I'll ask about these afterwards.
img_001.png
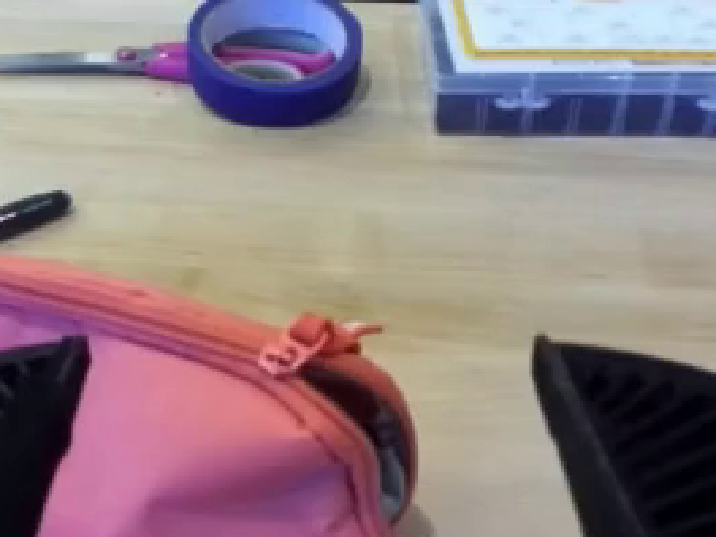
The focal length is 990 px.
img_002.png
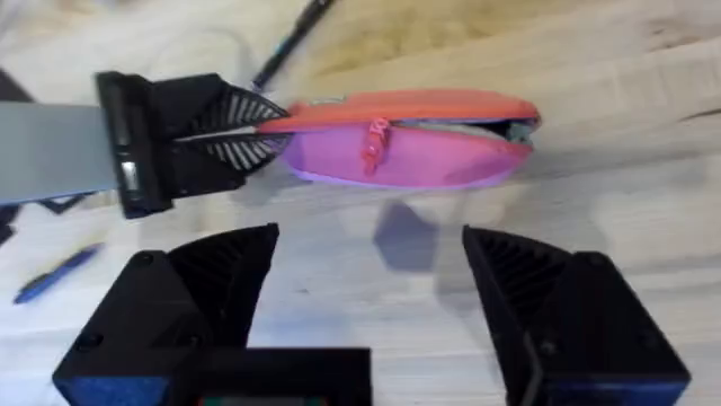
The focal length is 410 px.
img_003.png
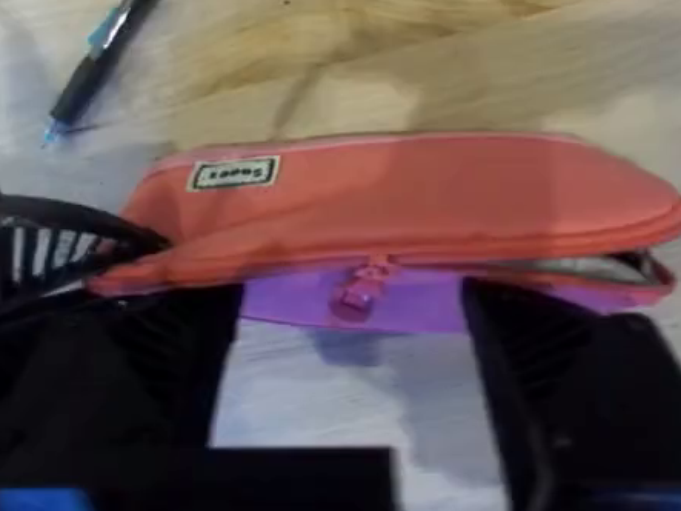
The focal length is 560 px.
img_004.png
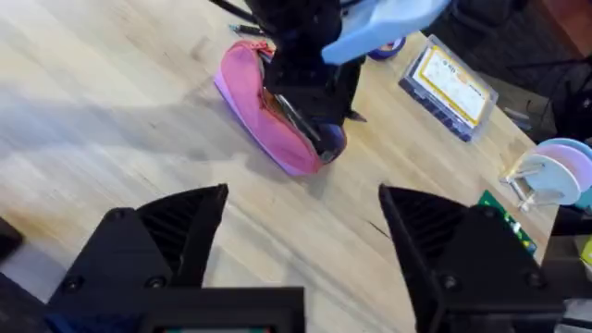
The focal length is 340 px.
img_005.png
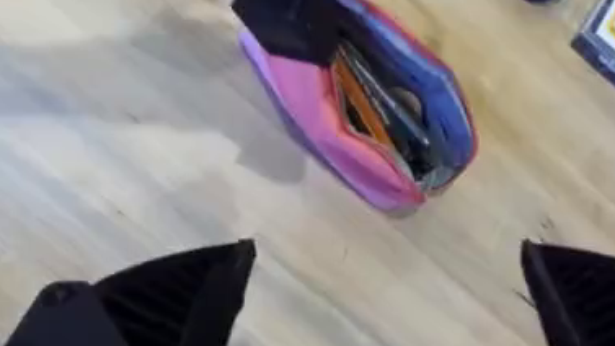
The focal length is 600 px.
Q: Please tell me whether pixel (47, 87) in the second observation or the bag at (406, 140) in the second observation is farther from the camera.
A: pixel (47, 87) in the second observation
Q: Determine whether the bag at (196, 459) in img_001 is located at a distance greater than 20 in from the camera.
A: No
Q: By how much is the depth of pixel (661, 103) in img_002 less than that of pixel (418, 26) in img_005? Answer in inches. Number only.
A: 10.0
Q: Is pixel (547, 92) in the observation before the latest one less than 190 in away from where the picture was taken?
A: Yes
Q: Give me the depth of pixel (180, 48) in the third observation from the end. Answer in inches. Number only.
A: 10.5
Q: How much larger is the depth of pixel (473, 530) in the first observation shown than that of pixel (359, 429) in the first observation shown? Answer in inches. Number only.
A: 2.6
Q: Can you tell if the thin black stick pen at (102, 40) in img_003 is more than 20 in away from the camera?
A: No
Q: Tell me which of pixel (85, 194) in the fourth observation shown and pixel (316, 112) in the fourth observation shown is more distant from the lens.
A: pixel (85, 194) in the fourth observation shown
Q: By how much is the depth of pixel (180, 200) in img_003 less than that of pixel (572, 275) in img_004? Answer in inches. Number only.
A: 51.3
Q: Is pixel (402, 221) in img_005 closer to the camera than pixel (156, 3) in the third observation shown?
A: No
